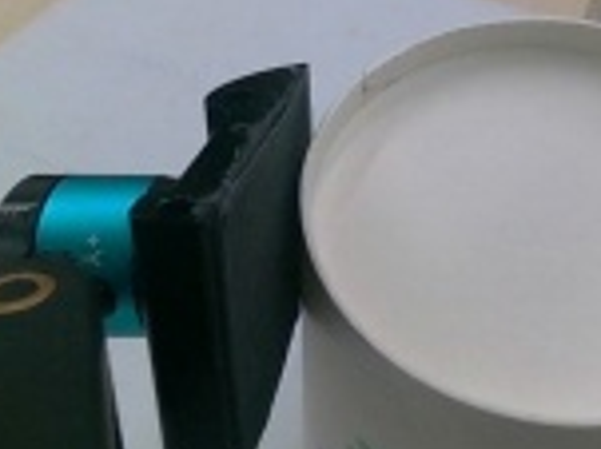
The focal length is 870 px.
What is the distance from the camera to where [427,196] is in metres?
0.085

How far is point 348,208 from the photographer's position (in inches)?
3.36

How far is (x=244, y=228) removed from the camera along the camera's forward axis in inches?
3.11

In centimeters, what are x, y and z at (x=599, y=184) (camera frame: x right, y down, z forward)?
(3.0, -0.4, 8.3)

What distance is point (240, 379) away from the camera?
0.080 meters

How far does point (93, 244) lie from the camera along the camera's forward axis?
0.282 ft

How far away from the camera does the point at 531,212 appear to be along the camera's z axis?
0.082 meters

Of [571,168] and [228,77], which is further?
[228,77]

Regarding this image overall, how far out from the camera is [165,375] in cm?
8.1

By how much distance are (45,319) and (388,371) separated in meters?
0.027

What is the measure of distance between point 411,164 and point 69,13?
385 mm

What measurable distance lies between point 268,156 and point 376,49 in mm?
344

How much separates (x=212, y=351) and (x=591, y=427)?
0.106 feet

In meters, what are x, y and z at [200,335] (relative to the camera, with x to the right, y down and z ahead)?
(-0.008, 0.009, 0.078)

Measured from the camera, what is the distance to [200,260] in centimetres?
7.5

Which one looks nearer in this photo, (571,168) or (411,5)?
(571,168)

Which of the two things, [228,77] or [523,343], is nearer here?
[523,343]

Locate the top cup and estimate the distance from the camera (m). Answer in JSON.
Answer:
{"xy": [559, 224], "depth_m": 0.081}
